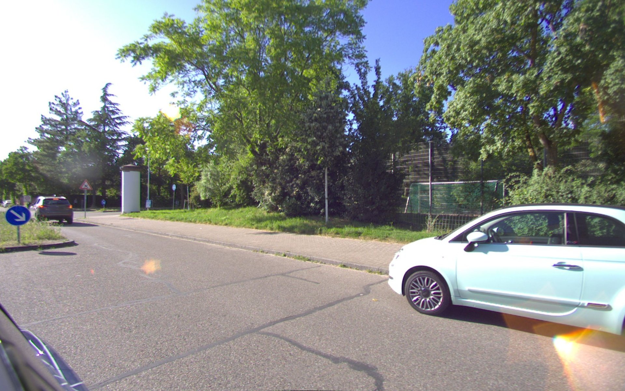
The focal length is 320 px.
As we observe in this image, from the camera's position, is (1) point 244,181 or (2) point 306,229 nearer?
(2) point 306,229

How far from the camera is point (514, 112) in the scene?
876 centimetres

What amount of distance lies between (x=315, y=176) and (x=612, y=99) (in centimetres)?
1093

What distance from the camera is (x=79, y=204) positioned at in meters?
52.3

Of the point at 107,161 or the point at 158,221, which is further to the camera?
the point at 107,161

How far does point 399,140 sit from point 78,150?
49.1 m

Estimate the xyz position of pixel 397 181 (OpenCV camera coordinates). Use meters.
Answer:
(3.68, -0.51, 13.29)

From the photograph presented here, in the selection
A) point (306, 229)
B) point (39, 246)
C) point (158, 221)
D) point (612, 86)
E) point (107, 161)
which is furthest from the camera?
point (107, 161)

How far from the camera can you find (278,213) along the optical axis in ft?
56.9

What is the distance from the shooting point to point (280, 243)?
1080 cm

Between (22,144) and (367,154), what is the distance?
58098 millimetres

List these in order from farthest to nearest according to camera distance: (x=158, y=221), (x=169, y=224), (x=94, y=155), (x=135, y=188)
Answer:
(x=94, y=155)
(x=135, y=188)
(x=158, y=221)
(x=169, y=224)

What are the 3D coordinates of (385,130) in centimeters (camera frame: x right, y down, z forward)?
(335, -266, 1389)

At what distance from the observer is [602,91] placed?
19.0 feet

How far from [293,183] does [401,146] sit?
5.77 metres

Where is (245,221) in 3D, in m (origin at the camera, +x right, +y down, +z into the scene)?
(-3.19, 1.33, 16.62)

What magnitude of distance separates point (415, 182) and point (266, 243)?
34.6 feet

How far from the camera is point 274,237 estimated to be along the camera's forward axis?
1234 centimetres

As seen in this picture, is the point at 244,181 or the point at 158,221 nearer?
the point at 244,181

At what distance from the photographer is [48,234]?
11.2 meters

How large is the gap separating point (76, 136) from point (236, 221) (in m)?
47.4

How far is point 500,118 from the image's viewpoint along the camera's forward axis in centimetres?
1074

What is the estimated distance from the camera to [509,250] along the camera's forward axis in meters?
3.73
